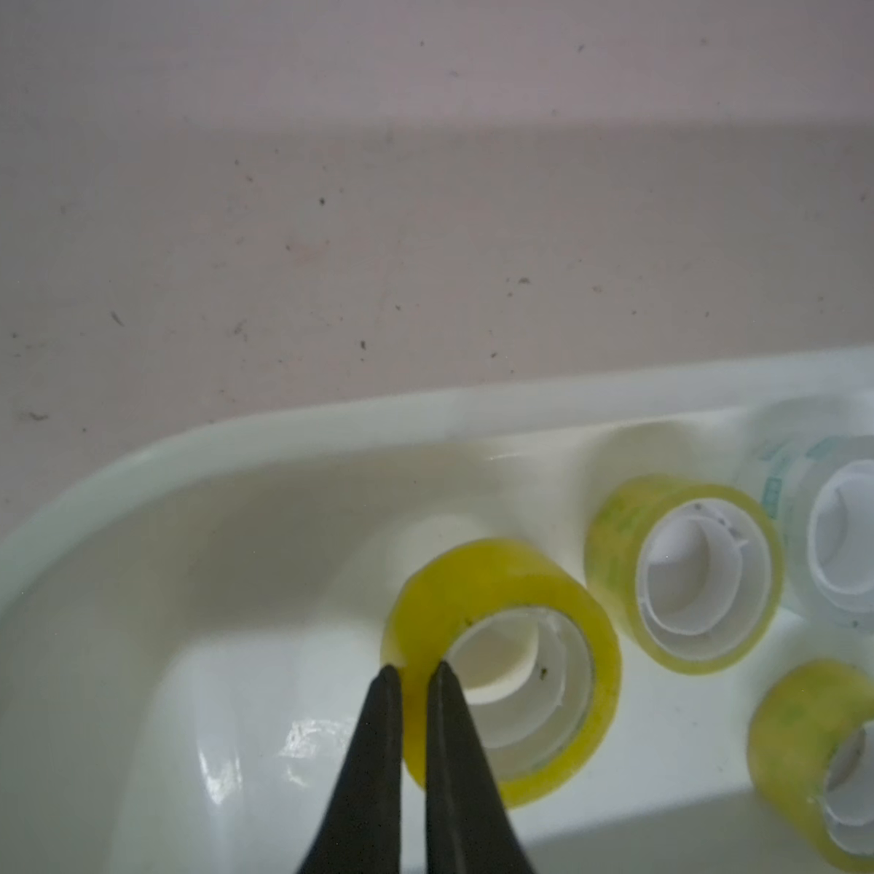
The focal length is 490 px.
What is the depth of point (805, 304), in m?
0.135
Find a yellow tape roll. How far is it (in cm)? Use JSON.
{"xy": [491, 611], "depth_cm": 9.1}
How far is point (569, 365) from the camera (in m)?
0.125
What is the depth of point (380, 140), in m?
0.115
